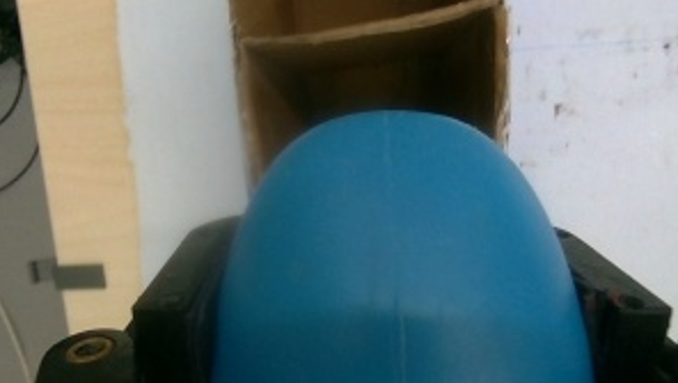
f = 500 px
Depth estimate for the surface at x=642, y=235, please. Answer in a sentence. From the lens, the surface at x=642, y=235 is about 0.341 metres away.
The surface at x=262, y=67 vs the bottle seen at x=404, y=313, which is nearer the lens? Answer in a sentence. Weighing the surface at x=262, y=67 against the bottle seen at x=404, y=313 for camera distance, the nearer is the bottle seen at x=404, y=313.
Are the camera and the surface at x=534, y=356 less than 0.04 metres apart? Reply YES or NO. NO
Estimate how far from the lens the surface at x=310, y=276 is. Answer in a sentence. In this image, the depth of the surface at x=310, y=276 is roughly 0.069 metres.
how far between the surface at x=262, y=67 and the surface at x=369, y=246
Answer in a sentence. The distance from the surface at x=262, y=67 to the surface at x=369, y=246 is 0.163 metres.
